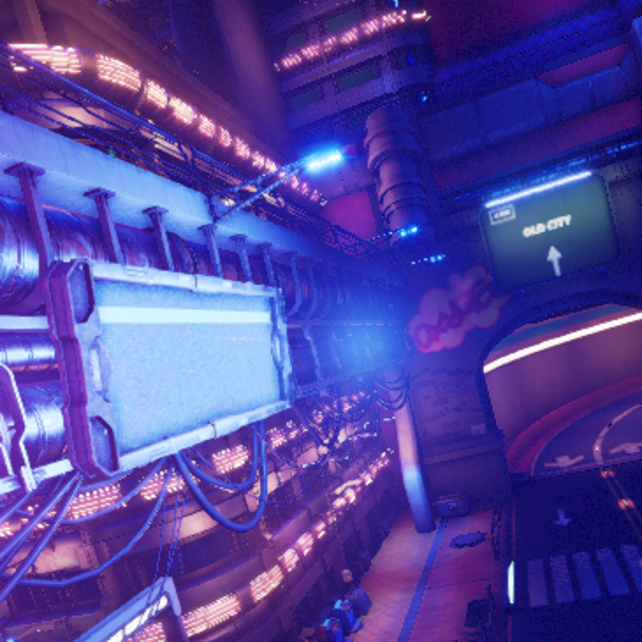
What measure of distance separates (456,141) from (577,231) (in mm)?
10018

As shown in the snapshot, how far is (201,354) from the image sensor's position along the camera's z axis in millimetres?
11291

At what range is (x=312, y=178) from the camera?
41.0 metres

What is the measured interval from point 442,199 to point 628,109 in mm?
12611

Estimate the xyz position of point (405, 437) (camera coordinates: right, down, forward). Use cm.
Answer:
(546, 747, 3477)

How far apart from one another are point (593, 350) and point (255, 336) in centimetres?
5879

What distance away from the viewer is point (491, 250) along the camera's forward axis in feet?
114

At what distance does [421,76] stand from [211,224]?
3903 cm

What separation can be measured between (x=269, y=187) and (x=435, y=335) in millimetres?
25124

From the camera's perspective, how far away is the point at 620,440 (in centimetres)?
4166

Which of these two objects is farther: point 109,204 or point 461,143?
point 461,143

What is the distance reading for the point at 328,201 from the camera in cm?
4113

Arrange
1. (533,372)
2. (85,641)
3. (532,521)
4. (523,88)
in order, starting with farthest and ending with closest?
1. (533,372)
2. (523,88)
3. (532,521)
4. (85,641)

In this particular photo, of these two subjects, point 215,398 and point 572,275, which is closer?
point 215,398

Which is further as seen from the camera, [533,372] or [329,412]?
[533,372]

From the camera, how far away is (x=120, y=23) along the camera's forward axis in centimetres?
2719

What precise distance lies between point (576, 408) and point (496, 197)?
31.2m

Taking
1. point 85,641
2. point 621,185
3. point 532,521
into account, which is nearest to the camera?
point 85,641

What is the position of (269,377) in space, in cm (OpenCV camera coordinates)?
(-119, 146, 1407)

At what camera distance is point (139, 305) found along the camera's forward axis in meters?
9.75

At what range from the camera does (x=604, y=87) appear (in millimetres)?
34713

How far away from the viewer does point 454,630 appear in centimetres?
2031

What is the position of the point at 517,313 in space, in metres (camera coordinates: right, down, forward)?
(12.60, -0.37, 34.83)
